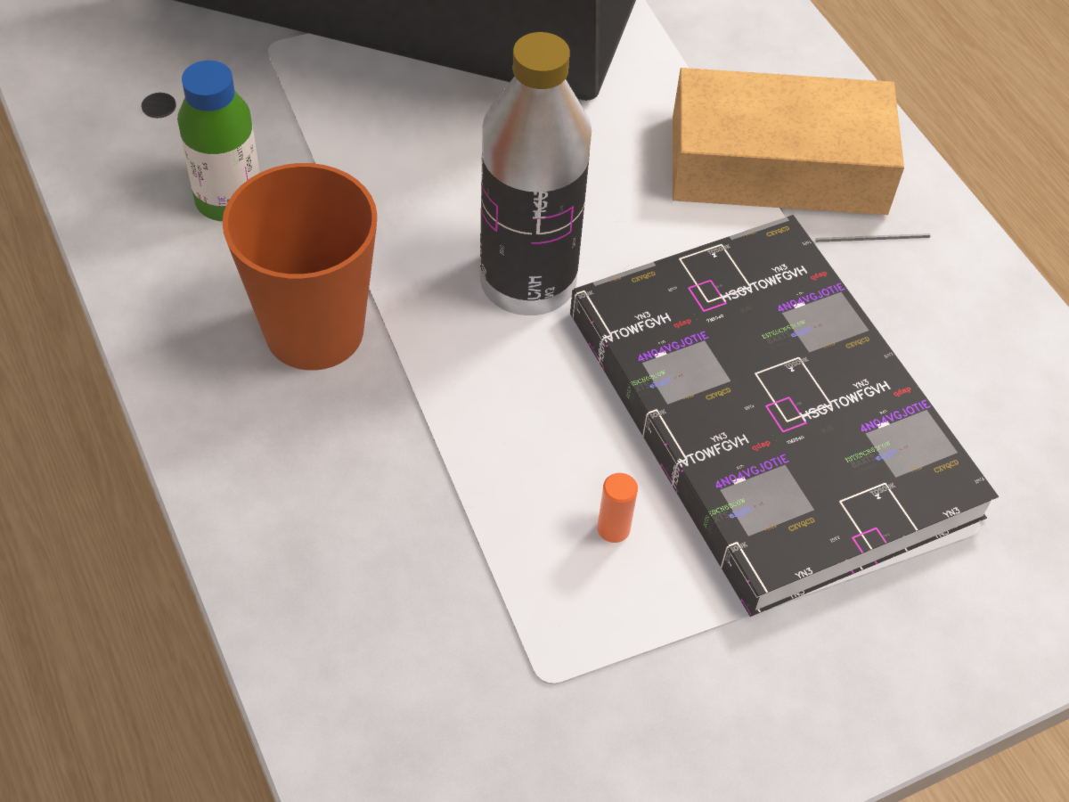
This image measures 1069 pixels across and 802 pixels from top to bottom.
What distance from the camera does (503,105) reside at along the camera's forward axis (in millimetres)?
835

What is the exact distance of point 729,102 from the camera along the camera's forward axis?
99.6 centimetres

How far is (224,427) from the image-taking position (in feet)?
2.932

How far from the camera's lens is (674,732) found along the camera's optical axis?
79.6cm

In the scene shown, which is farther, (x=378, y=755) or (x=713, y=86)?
(x=713, y=86)

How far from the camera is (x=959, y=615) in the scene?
2.763 feet

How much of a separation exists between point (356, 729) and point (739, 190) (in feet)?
1.422

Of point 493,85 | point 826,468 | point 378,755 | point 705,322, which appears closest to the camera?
point 378,755

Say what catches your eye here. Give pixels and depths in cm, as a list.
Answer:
- bottle [216,136]: 92.4 cm
- cylinder [616,507]: 82.5 cm

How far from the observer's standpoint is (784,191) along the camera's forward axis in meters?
0.993

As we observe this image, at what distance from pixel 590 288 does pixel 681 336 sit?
0.065 metres

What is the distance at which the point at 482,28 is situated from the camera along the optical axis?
1.013 m

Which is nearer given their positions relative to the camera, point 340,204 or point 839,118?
point 340,204

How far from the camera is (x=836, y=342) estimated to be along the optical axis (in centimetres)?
91.4

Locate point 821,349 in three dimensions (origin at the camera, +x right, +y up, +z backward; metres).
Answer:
(0.172, 0.031, -0.911)

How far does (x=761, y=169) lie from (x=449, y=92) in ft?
0.751

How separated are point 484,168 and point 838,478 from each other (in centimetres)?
26.7

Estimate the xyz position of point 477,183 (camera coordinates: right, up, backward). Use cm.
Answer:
(-3.7, 14.4, -100.9)
